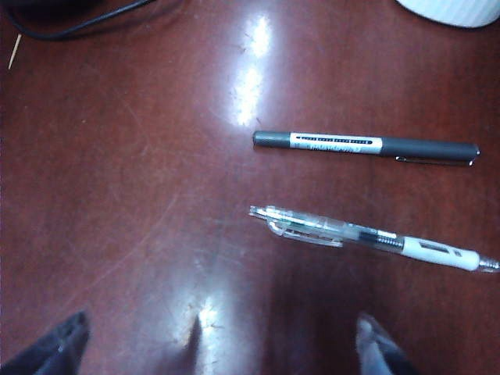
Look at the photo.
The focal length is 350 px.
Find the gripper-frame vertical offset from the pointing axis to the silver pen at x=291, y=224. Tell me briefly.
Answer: The gripper should go 37 mm down.
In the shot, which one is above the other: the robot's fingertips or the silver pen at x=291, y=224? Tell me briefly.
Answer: The silver pen at x=291, y=224 appears above the robot's fingertips in the shot.
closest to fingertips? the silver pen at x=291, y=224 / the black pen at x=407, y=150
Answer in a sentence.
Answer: Given the silver pen at x=291, y=224 and the black pen at x=407, y=150, the closer one to the gripper is the silver pen.
